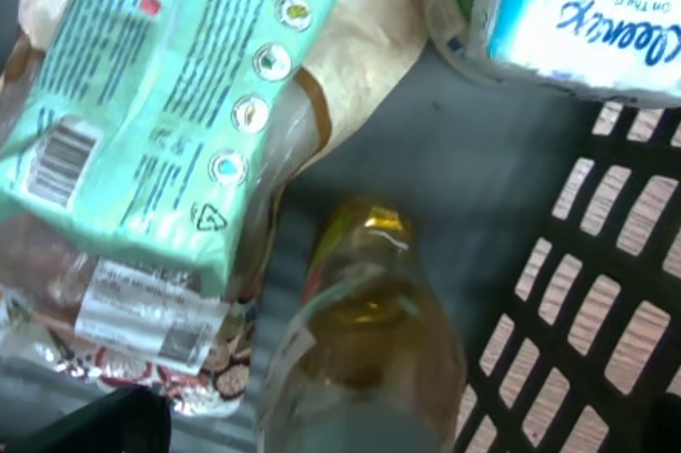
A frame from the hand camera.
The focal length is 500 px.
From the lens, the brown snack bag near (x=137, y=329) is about 19.3 centimetres away.
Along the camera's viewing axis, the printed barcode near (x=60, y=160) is 15.4 centimetres out.
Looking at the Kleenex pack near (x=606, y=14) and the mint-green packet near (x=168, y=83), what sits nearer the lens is the Kleenex pack.
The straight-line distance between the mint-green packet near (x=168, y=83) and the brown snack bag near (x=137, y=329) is 9.5 centimetres.
